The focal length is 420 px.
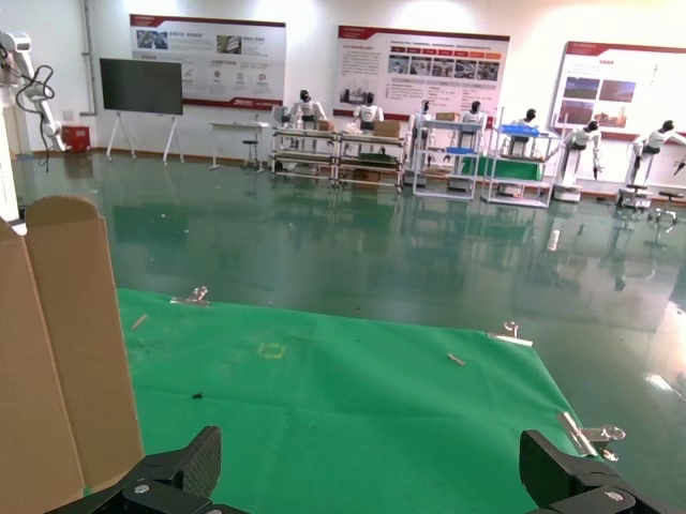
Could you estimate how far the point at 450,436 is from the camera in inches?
18.80

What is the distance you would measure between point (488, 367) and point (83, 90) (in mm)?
6552

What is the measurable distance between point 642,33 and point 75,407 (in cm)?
644.2

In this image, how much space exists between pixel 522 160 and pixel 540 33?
1694 mm

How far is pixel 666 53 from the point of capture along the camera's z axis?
189.31 inches

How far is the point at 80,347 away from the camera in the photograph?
31.9 cm

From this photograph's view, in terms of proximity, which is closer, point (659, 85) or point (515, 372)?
point (515, 372)

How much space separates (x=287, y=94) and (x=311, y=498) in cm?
588.6

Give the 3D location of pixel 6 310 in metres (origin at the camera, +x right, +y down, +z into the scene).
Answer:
(-0.230, 0.034, 0.282)

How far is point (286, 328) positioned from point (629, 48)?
5.95 metres

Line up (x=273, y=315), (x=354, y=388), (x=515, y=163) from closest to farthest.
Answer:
(x=354, y=388) < (x=273, y=315) < (x=515, y=163)

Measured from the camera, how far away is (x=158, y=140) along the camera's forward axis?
18.915ft

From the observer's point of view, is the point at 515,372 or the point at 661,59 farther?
the point at 661,59

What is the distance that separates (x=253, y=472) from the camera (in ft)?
1.35

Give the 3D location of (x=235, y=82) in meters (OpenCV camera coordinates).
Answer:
(-1.485, -2.389, 5.643)

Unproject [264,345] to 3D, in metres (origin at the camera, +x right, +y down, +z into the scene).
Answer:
(-0.125, 0.132, 0.648)

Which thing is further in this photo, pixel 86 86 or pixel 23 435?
pixel 86 86

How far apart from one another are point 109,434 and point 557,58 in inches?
238.01

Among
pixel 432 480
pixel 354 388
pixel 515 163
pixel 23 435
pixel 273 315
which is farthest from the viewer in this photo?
pixel 515 163

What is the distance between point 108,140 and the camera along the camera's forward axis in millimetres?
5702

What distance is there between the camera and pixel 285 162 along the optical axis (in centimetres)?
574.3

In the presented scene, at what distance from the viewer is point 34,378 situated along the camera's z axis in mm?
305

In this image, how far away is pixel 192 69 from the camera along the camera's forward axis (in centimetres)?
558.6
